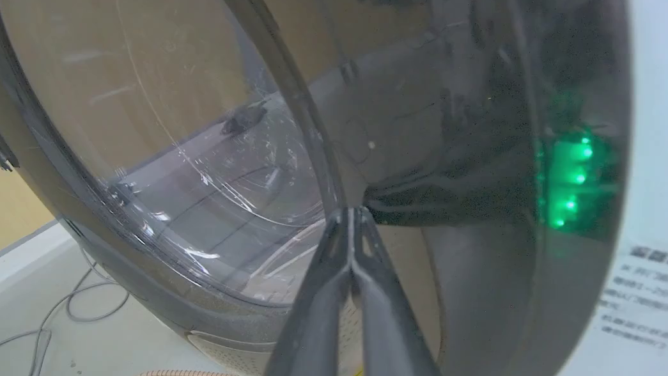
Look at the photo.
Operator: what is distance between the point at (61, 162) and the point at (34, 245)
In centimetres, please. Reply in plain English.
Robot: It's about 83.9 cm.
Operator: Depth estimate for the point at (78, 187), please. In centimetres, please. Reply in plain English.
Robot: The camera is 32.3 cm from the point at (78, 187).
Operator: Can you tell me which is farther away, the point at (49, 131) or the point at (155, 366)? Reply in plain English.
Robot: The point at (155, 366) is further.
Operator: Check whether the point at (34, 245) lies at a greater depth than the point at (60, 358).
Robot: Yes.
